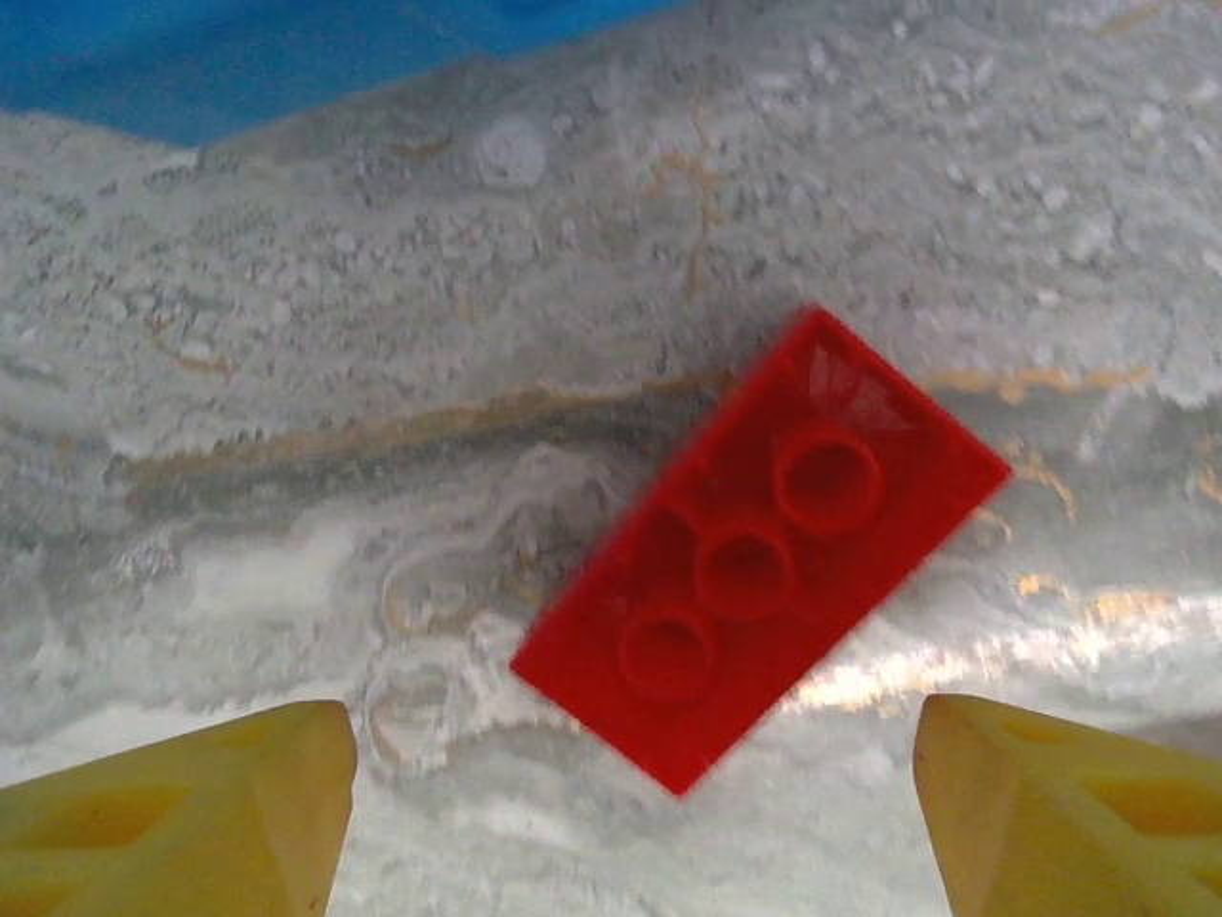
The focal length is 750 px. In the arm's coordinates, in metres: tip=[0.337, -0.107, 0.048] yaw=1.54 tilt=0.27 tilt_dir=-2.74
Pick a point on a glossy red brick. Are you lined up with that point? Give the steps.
Glossy red brick: at (760, 545)
Spot straight below the gripper: (641, 692)
Error right in the picture: about 0.015 m
Error up in the picture: about 0.022 m
Picture right, in the arm's axes = (cos(yaw), sin(yaw)) = (cos(1.54), sin(1.54)) = (0.031, 1.000)
Picture up, in the arm's axes = (-sin(yaw), cos(yaw)) = (-1.000, 0.031)
Move = error right * picture right + error up * picture up = 0.015 * (0.031, 1.000) + 0.022 * (-1.000, 0.031) = (-0.022, 0.016) m
Target = tip + move = (0.337, -0.107) + (-0.022, 0.016) = (0.315, -0.091) m
Distance to move = sqrt((-0.022)^2 + 0.016^2) = 0.027 m
Lined up (within 0.02 m)? 0.027 >= 0.02, so no
